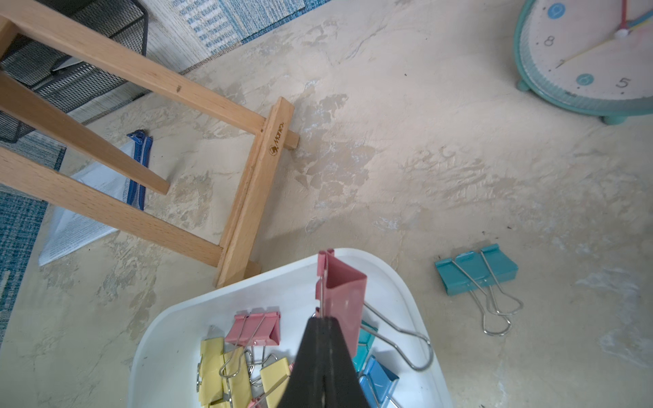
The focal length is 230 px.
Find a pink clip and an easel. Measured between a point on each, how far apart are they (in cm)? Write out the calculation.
Pink clip: pixel (266, 336), depth: about 21.9 cm
Easel: pixel (132, 67), depth: about 18.1 cm
Difference in the image plane: about 24.0 cm
Depth difference = 21.9 - 18.1 = 3.8 cm
Total distance = sqrt(difference in the image plane^2 + depth difference^2) = sqrt(24.0^2 + 3.8^2) = 24.3 cm
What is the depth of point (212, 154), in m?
0.349
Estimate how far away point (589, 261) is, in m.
0.172
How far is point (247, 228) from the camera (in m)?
0.220
